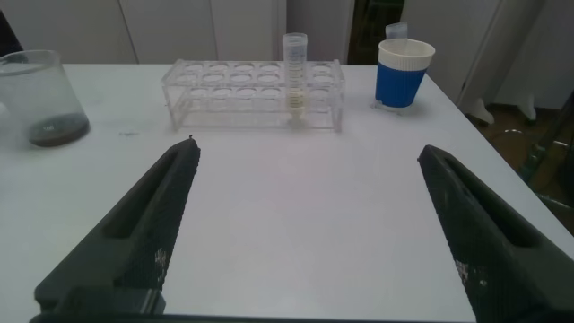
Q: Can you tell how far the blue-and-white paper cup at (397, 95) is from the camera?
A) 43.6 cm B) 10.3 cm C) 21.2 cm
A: A
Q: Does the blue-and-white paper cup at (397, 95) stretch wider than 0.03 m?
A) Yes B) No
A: A
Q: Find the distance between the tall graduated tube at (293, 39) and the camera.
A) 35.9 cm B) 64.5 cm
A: A
